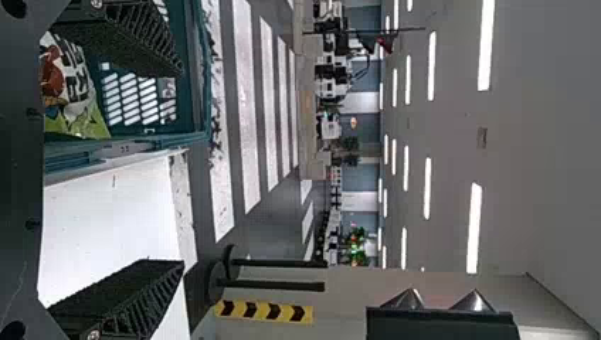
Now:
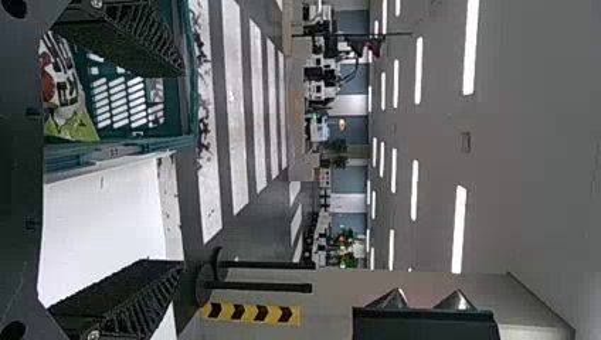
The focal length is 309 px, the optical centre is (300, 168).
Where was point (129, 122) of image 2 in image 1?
[141, 119]
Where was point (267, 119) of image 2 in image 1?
[278, 118]
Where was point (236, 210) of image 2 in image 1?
[247, 208]
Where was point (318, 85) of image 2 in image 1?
[329, 83]
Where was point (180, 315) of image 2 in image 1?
[193, 313]
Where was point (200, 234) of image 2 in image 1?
[212, 232]
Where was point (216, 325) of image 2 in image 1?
[228, 323]
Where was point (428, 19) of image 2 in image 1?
[442, 13]
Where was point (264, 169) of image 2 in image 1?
[275, 167]
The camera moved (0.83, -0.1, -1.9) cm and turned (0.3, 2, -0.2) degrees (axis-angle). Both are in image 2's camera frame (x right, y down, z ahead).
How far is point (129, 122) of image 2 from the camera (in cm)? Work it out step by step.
Same point in image 1: (141, 119)
Lens distortion: small
With the camera's turn undone = (141, 119) rotated by (-0.3, -2, 0.2) degrees = (127, 119)
Parallax in y = 119 - 122 = -3 px, too small to triangulate
Depth ≈ 41.5 cm
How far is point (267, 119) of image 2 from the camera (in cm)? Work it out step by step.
Same point in image 1: (278, 118)
Lens distortion: small
With the camera's turn undone = (278, 118) rotated by (-0.3, -2, 0.2) degrees = (267, 119)
Parallax in x = 267 - 267 = 0 px, too small to triangulate
Depth ≈ 473.8 cm
